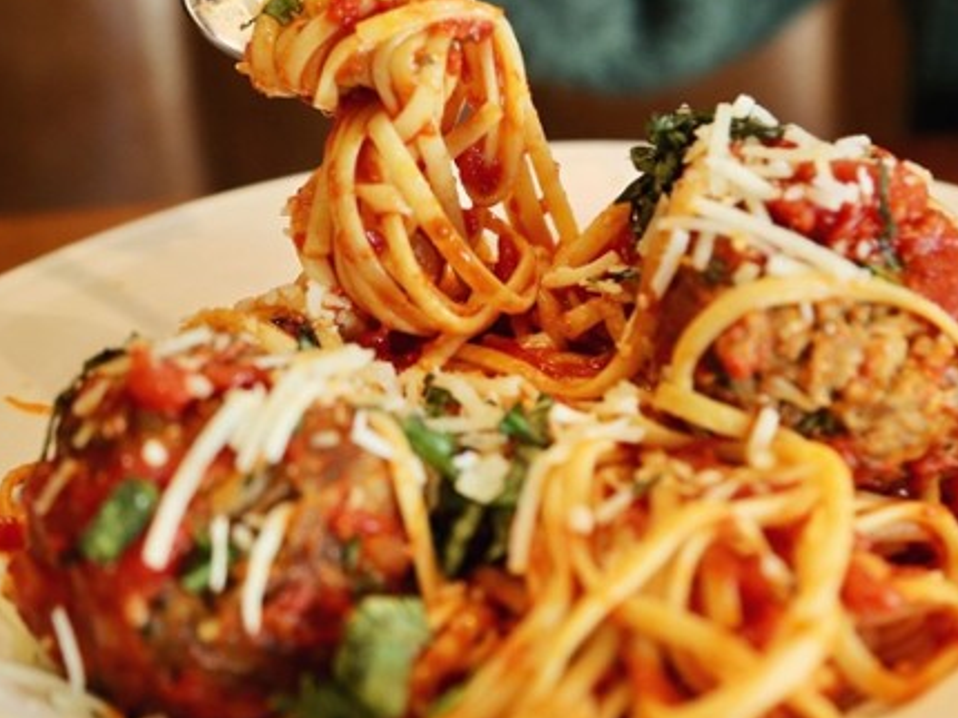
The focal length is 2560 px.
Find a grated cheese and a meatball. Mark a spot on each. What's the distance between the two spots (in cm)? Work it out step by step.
Grated cheese: pixel (194, 473), depth: about 37.5 cm
Meatball: pixel (212, 542), depth: about 37.4 cm
Gap across the image: about 1.0 cm
Depth gap = 37.5 - 37.4 = 0.1 cm
Distance = sqrt(gap across the image^2 + depth gap^2) = sqrt(1.0^2 + 0.1^2) = 1.0 cm
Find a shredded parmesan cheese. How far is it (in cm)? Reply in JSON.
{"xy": [264, 565], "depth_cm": 37.1}
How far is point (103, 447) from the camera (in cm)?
38.3
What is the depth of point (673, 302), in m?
0.42
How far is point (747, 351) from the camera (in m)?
0.40
